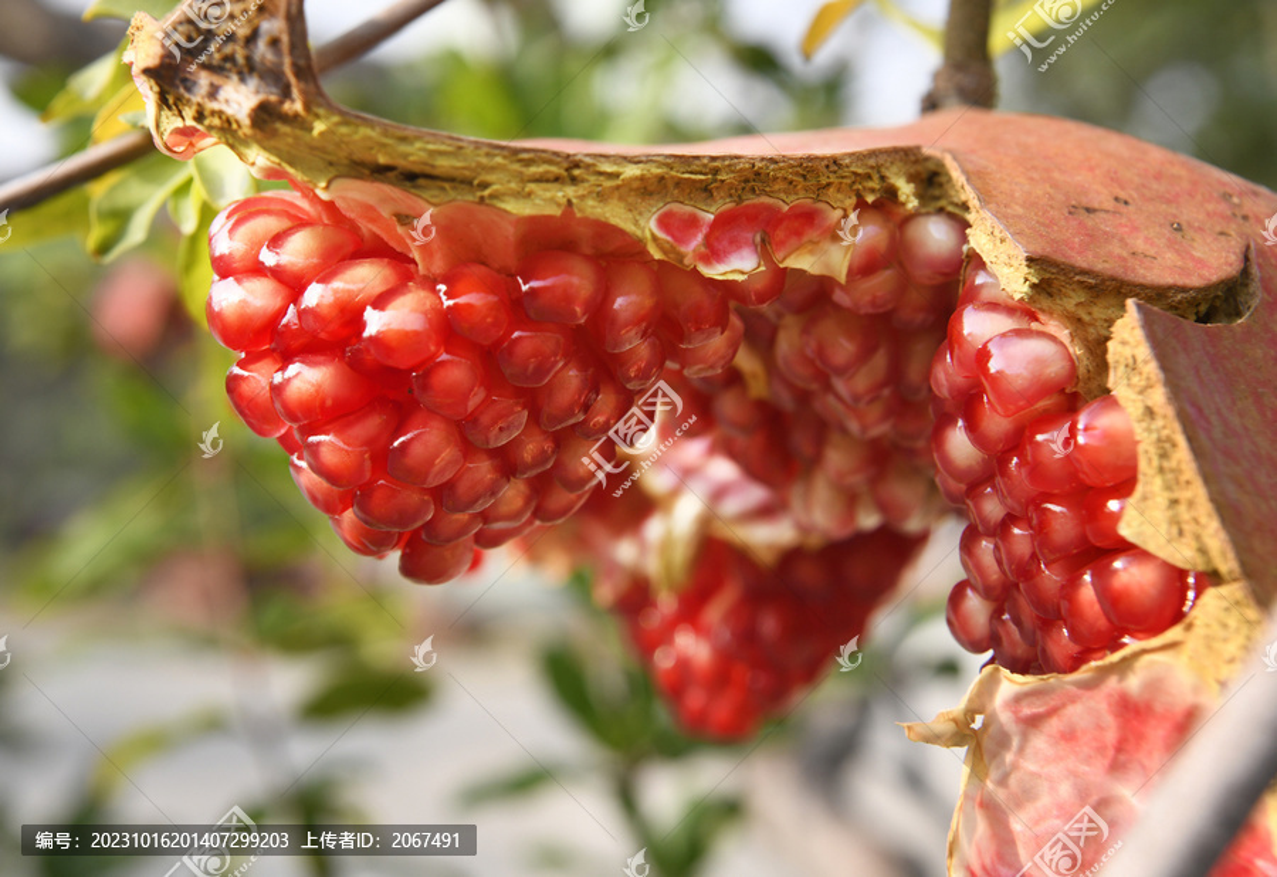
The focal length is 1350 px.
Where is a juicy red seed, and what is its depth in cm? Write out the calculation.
Location: (346, 295)
Edge pixels: (301, 325), (400, 261)
Size in the image = √((400 - 301)² + (325 - 261)²) = 118 px
Real size ≈ 1.1 cm
Depth = focal length · real size / size in the image = 1350 · 1.1 / 118 = 12.6 cm
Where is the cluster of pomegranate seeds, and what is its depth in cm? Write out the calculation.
Location: (1039, 495)
Edge pixels: (971, 266), (1090, 660)
Size in the image = √((1090 - 971)² + (660 - 266)²) = 412 px
Real size ≈ 3.6 cm
Depth = focal length · real size / size in the image = 1350 · 3.6 / 412 = 11.8 cm
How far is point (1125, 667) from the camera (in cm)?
10.9
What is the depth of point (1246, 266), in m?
0.115
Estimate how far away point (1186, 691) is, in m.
0.106
